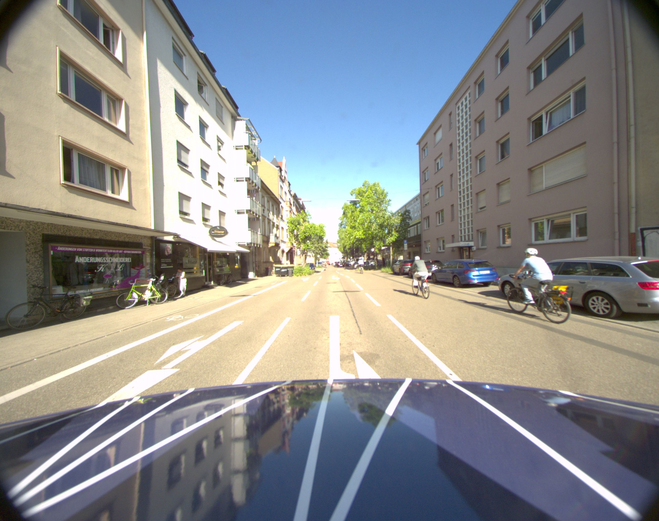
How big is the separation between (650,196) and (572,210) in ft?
8.41

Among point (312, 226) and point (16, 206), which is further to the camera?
point (312, 226)

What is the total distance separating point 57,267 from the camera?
7203 millimetres

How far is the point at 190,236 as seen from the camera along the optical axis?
44.3 feet

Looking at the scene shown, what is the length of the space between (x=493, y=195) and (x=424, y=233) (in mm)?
12171

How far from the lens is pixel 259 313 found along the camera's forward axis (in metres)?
7.84

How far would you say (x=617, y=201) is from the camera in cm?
873

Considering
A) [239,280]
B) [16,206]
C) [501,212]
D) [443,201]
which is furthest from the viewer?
[443,201]

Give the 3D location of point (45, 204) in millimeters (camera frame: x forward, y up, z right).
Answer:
(6690, 1679, -8245)

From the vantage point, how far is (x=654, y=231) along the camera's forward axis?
309 inches

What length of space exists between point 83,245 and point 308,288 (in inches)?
389

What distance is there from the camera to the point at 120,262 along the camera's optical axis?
8859mm

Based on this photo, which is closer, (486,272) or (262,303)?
(262,303)

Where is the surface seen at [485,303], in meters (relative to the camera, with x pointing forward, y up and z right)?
(8.60, -1.50, 5.75)

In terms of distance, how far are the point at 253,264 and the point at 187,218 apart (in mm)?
10901

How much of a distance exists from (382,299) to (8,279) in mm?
11343

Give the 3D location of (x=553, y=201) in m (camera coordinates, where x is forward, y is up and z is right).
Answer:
(11.28, 3.02, 10.86)

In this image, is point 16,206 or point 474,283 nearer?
point 16,206

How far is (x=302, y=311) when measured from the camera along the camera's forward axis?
309 inches

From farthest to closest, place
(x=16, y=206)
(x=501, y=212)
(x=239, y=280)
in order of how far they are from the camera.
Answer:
(x=239, y=280) → (x=501, y=212) → (x=16, y=206)

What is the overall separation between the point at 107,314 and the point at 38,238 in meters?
3.06

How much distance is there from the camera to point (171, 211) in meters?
11.9

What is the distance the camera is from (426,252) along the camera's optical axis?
2766 cm
